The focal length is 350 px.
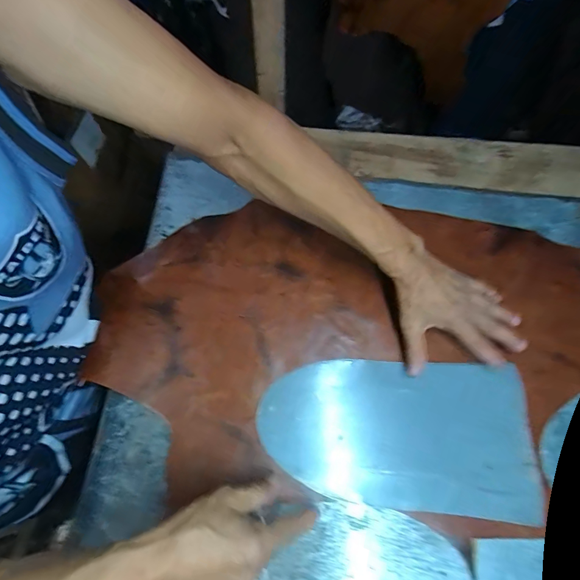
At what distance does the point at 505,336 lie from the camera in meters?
0.421

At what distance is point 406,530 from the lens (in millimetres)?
372

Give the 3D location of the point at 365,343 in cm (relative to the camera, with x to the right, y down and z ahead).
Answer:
(9.3, 6.6, 43.8)

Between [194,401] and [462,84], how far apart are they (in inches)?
51.92

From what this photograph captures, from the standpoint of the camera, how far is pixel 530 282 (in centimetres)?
46.1

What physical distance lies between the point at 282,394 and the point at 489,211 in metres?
0.379

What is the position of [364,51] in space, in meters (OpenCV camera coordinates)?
(0.260, -0.837, 1.245)

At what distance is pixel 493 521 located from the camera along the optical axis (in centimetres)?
37.2

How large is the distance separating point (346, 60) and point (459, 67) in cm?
39.1

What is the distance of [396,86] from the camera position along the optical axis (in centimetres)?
125.7

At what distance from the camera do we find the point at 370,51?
4.022ft

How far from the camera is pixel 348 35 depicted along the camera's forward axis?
125.2 cm

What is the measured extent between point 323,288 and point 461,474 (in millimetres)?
260

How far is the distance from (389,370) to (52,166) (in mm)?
378

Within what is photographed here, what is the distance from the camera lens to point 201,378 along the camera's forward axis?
0.413m

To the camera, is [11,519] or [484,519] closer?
[484,519]

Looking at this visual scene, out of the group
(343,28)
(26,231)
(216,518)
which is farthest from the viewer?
(343,28)

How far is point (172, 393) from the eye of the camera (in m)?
0.402

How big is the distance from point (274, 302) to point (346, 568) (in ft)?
0.958

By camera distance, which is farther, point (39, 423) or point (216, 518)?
point (39, 423)

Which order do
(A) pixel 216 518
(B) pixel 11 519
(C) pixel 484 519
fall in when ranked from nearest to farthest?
(A) pixel 216 518
(C) pixel 484 519
(B) pixel 11 519

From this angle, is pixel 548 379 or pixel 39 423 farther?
pixel 548 379

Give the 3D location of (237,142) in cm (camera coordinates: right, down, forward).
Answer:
(-4.3, -12.1, 29.1)
